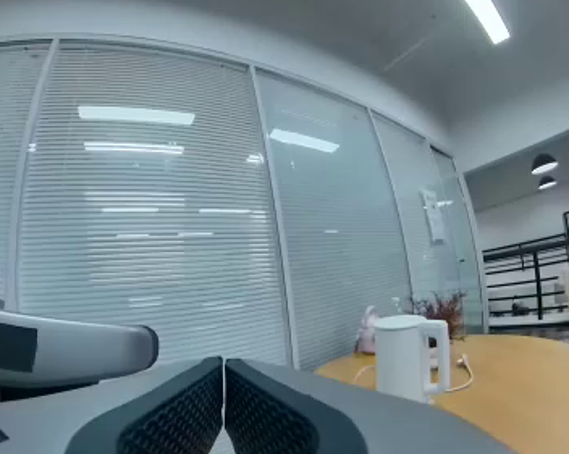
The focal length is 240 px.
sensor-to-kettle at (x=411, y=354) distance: 51.3 centimeters
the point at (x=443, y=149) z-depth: 285.5 centimeters
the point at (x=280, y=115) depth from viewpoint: 135.0 centimeters
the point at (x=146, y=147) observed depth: 87.4 centimeters
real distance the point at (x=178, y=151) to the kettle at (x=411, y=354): 106.4 centimeters
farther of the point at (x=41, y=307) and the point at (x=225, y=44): The point at (x=225, y=44)
